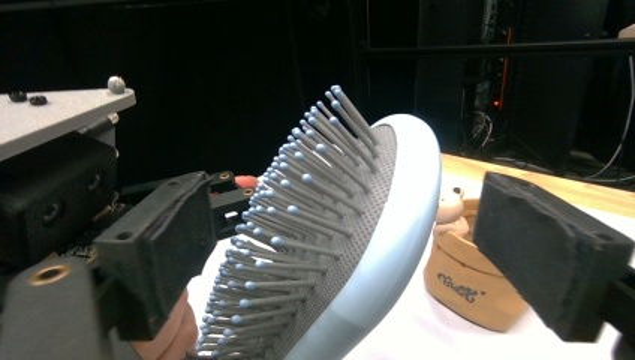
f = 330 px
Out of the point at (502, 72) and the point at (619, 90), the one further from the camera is the point at (502, 72).
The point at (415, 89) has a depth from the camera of 1.38 m.
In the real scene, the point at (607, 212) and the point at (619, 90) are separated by 1.35 m, point to point.
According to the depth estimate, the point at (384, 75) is 1.46 m from the camera.
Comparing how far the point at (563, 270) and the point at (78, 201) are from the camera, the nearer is the point at (563, 270).
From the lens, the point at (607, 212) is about 0.37 m away.
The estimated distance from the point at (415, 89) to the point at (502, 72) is 0.75 m.
